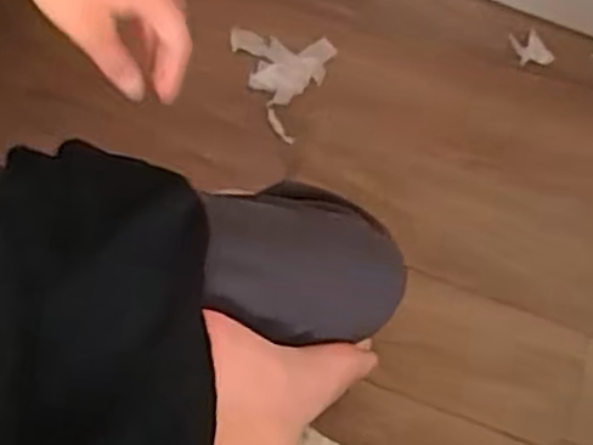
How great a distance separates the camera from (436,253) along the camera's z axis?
1.022 m

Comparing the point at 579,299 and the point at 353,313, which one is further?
the point at 579,299

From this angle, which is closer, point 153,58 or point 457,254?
point 153,58

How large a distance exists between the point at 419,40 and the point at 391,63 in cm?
5.1

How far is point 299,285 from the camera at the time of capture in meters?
0.536

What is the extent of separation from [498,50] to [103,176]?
0.760 metres

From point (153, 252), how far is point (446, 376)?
609 mm

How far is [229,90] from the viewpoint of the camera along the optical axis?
1.061m

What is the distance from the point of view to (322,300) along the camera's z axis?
0.542 m

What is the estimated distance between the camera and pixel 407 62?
110.2 centimetres

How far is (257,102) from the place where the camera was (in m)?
1.064

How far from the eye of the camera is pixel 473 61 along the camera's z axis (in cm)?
111.0

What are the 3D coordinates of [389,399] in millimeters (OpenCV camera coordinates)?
(110, 209, 954)

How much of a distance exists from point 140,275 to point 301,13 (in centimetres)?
72.7

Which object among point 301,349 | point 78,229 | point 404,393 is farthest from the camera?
point 404,393

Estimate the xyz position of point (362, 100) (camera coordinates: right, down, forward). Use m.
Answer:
(0.083, -0.152, 1.075)

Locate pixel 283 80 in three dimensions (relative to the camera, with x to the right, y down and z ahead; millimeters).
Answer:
(-18, -177, 1073)

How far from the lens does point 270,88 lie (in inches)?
42.09

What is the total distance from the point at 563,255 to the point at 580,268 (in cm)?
2.5

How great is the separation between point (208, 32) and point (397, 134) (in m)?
0.272

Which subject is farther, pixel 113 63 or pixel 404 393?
pixel 404 393

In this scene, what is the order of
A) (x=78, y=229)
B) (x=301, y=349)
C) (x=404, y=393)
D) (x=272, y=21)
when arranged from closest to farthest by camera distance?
1. (x=78, y=229)
2. (x=301, y=349)
3. (x=404, y=393)
4. (x=272, y=21)

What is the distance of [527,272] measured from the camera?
102.9 centimetres
